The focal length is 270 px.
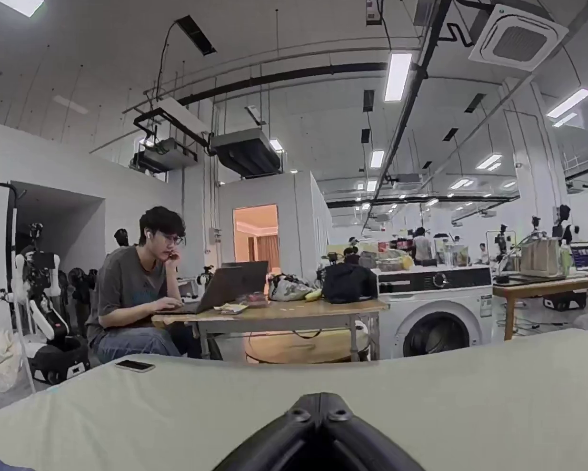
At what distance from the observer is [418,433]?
1.181ft

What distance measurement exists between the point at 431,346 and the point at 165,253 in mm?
1420

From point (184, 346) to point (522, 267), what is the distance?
6.176 feet

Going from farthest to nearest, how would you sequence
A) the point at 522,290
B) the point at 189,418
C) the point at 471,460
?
1. the point at 522,290
2. the point at 189,418
3. the point at 471,460

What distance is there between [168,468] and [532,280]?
157.8 centimetres

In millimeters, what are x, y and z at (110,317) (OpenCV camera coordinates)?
(-906, 361, 1094)

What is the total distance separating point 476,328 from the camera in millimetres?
1066

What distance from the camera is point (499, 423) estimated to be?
30.9cm

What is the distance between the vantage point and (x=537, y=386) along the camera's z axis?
36.5cm

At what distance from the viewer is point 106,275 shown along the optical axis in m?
1.154

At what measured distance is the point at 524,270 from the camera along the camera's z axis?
43.78 inches

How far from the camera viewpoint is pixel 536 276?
1.000 m

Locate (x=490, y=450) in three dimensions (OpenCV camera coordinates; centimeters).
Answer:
(31.0, 32.9, 25.2)

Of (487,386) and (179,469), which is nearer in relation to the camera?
(179,469)

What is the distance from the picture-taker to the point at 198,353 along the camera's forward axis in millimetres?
1288

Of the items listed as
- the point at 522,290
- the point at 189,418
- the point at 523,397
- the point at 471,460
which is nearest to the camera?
the point at 471,460

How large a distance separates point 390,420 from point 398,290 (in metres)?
0.790

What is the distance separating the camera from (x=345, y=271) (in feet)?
3.877

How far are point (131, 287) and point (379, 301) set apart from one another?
119.7cm

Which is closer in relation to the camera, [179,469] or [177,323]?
[179,469]

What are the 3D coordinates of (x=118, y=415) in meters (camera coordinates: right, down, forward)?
(-0.456, 0.425, 0.483)

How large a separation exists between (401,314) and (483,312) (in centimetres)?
43.1

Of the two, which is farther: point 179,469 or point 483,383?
point 483,383
